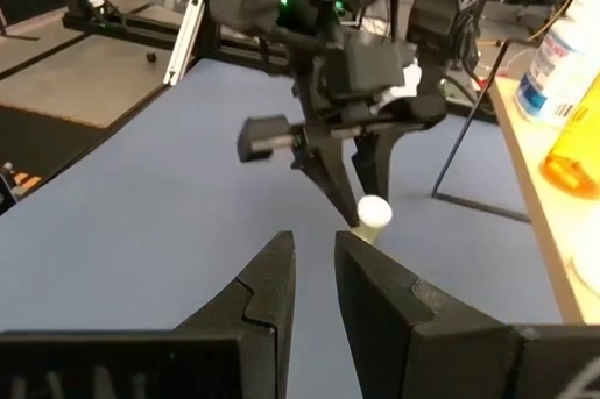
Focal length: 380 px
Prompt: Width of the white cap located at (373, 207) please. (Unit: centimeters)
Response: roughly 2.8 centimeters

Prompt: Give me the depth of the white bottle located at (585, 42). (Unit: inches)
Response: Somewhere near 9.2 inches.

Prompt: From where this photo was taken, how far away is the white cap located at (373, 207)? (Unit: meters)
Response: 0.302 meters, roughly.

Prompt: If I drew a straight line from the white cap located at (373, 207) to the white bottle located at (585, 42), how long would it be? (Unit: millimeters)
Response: Around 173 millimeters.

